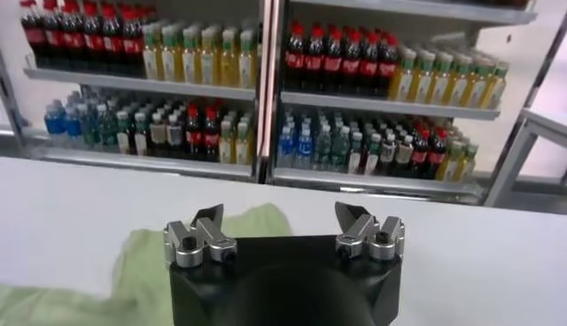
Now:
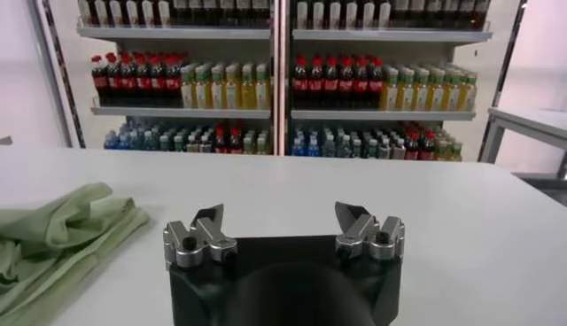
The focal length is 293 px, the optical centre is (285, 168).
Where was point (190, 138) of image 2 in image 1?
[156, 117]
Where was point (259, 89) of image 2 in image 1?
[242, 61]
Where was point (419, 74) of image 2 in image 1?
[440, 60]
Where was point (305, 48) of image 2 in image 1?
[302, 15]
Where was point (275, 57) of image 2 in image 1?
[266, 22]
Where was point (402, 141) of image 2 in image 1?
[410, 138]
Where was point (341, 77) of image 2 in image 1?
[346, 55]
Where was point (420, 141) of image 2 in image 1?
[430, 139]
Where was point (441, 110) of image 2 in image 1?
[460, 105]
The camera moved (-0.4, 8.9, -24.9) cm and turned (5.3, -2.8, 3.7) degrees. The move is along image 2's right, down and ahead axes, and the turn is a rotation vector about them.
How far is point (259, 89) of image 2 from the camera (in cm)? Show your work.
In image 1: (242, 61)
Lens distortion: small
With the camera's turn undone = (242, 61) rotated by (-5.3, 2.8, -3.7) degrees = (252, 94)
Disparity in x = 252 − 259 = -7 px, too small to triangulate
Estimated depth ≈ 140.7 cm
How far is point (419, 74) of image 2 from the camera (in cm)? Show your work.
In image 1: (440, 60)
Lens distortion: small
With the camera's turn undone = (440, 60) rotated by (-5.3, 2.8, -3.7) degrees = (447, 77)
Disparity in x = 447 − 419 = 28 px
Pixels from centre = 447 − 285 = 162 px
Depth = (focal length × move right − pixels from centre × move ahead) ÷ disparity = (293 × (-0.4) − 162 × (-24.9)) ÷ 28 = (-117.2 − (-4033.8)) ÷ 28 = 3916.6 ÷ 28 = 139.9 cm
